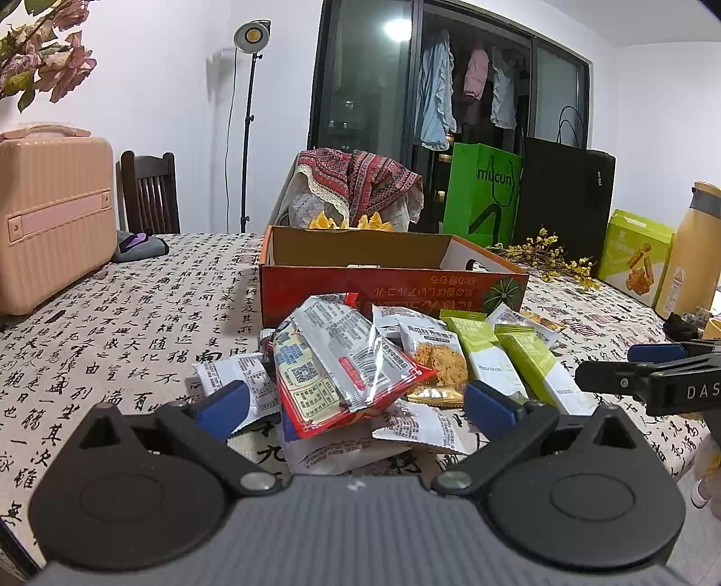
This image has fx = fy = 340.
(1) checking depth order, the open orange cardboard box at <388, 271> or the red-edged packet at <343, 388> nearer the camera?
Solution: red-edged packet
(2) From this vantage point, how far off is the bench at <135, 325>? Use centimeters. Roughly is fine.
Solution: 32
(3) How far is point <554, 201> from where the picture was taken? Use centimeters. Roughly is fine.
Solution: 71
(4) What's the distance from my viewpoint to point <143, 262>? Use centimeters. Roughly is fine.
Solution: 53
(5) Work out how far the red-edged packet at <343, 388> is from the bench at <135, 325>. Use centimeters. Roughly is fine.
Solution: 28
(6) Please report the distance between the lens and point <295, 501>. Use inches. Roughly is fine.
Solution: 2
